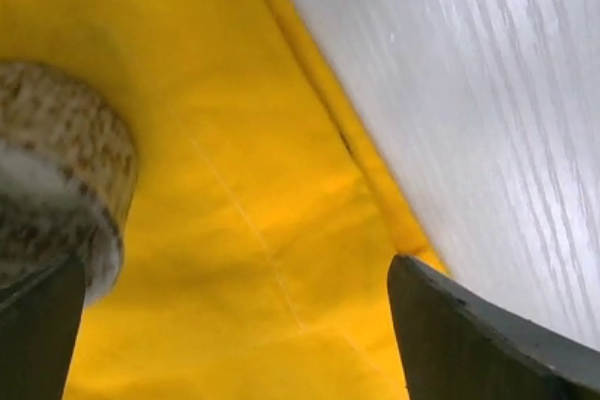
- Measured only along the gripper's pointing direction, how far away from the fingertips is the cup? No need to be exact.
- 0.04 m.
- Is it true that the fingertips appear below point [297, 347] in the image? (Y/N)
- N.
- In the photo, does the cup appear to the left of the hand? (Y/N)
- Y.
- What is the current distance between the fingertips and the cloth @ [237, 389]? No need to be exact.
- 0.14 m.
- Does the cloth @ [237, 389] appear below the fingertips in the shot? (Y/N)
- Y.
